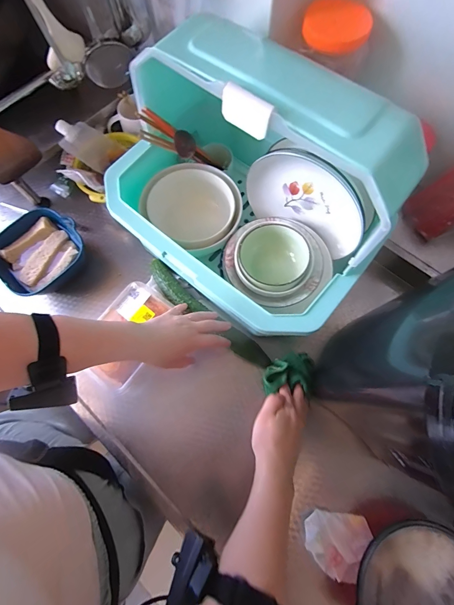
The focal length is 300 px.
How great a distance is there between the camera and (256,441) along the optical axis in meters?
0.399

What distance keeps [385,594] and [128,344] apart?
47.4 cm

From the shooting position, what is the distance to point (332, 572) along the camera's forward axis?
0.441 meters

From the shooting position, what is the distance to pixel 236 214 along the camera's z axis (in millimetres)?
514

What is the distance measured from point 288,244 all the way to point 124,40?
0.479 metres

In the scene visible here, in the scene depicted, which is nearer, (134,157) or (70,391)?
(70,391)

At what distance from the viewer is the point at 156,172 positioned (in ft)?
1.710

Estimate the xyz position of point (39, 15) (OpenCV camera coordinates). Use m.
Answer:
(-0.269, -0.412, 0.405)

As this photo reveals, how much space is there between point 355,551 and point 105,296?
0.588m

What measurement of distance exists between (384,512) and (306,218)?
498 mm

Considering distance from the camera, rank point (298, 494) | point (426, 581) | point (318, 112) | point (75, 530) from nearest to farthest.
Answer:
1. point (318, 112)
2. point (75, 530)
3. point (426, 581)
4. point (298, 494)

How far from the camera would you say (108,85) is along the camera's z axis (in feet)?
1.939

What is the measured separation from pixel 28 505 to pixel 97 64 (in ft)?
2.293

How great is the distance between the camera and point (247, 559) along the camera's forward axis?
0.314 metres

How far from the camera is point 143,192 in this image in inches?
20.51

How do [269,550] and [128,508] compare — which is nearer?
[269,550]

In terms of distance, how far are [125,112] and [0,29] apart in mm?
260

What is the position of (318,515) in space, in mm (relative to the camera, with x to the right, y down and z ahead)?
(138, 318, 456)

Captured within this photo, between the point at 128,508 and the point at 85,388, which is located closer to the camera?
the point at 128,508

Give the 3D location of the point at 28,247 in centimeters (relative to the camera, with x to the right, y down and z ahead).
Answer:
(-38.7, -11.0, 56.8)

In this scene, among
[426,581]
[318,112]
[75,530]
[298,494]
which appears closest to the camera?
[318,112]

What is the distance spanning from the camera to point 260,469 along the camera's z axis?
1.241ft

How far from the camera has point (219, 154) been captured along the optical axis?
23.16 inches
